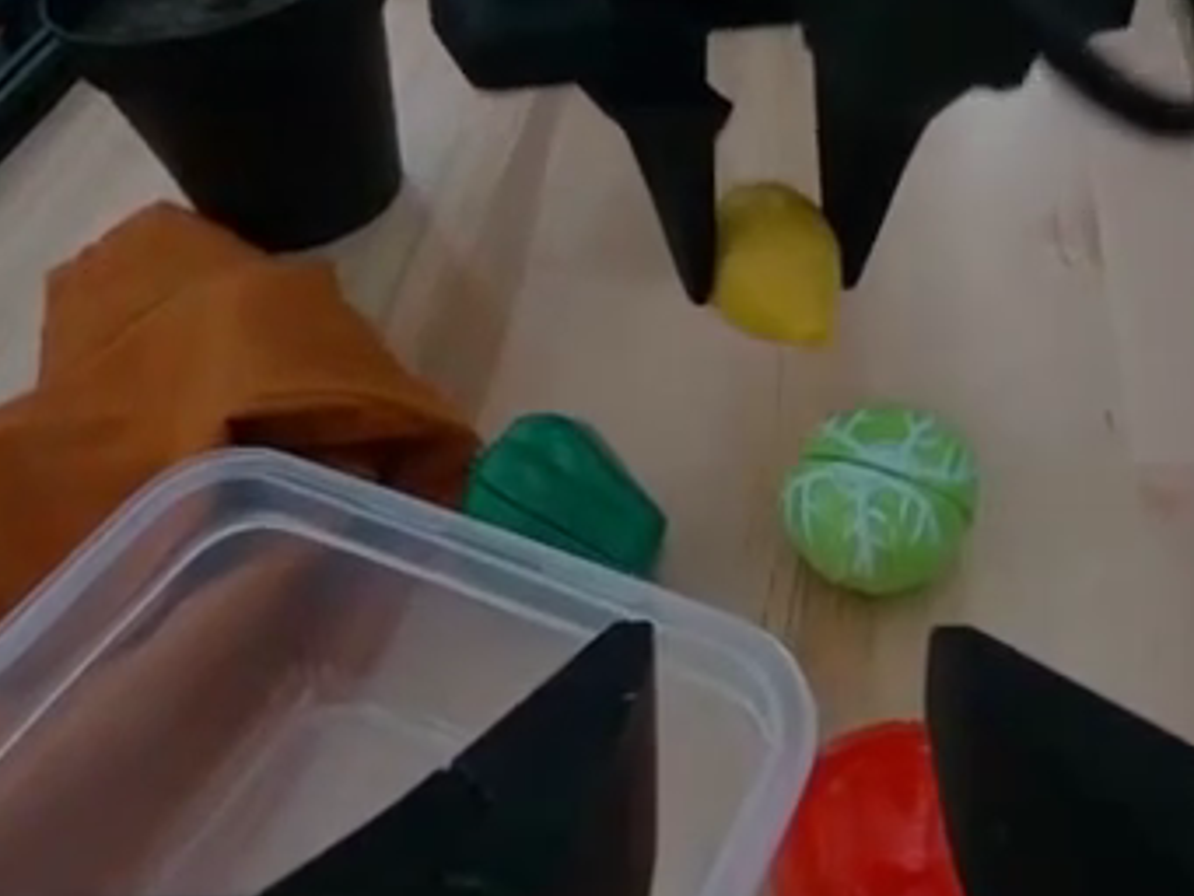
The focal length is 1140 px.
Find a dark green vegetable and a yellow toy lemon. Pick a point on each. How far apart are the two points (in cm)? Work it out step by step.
Dark green vegetable: pixel (558, 491), depth: about 29.5 cm
Yellow toy lemon: pixel (775, 299), depth: about 32.0 cm
Offset across the image: about 7.9 cm
Depth offset = 32.0 - 29.5 = 2.5 cm
Straight-line distance = sqrt(offset across the image^2 + depth offset^2) = sqrt(7.9^2 + 2.5^2) = 8.3 cm
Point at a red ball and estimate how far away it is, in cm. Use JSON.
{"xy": [870, 880], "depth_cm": 21.9}
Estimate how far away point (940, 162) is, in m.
0.442
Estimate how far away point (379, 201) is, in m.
0.453
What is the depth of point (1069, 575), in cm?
30.7
